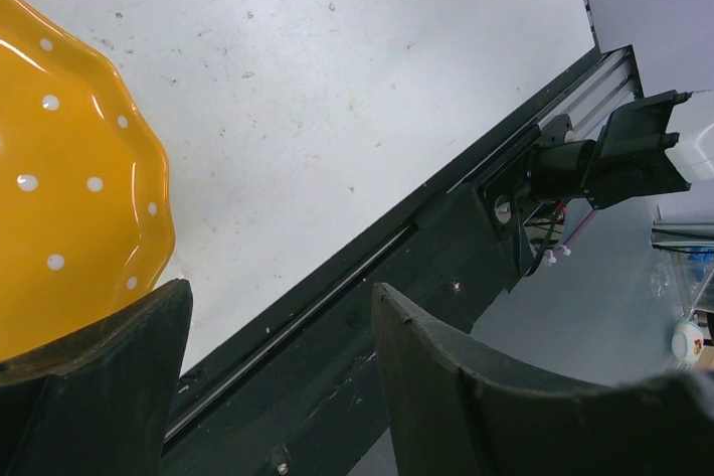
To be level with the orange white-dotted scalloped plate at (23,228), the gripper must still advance 5.3 cm.
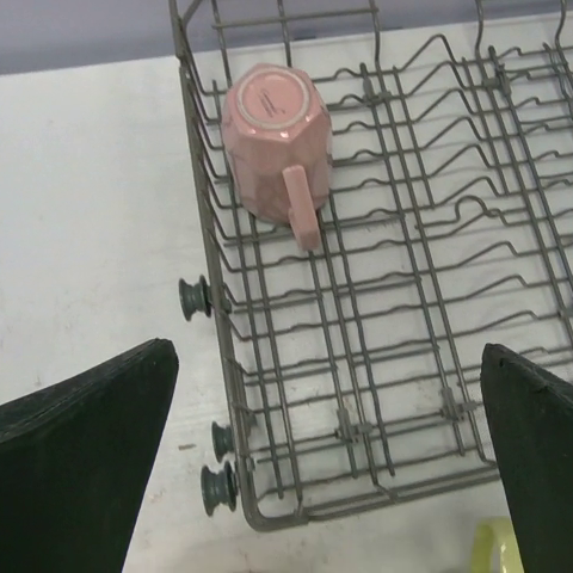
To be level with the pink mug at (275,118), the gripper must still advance 21.6 cm.
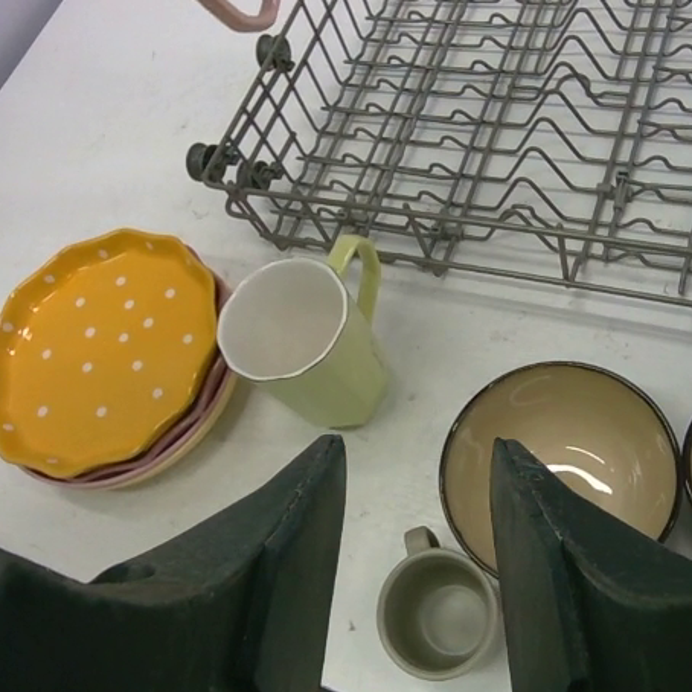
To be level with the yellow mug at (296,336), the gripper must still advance 20.2 cm.
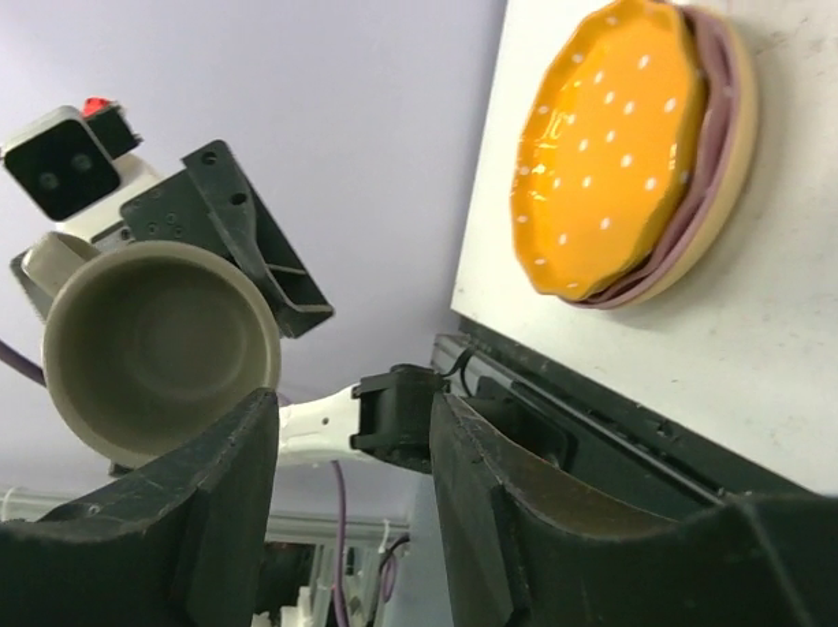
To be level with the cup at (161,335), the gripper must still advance 4.0 cm.
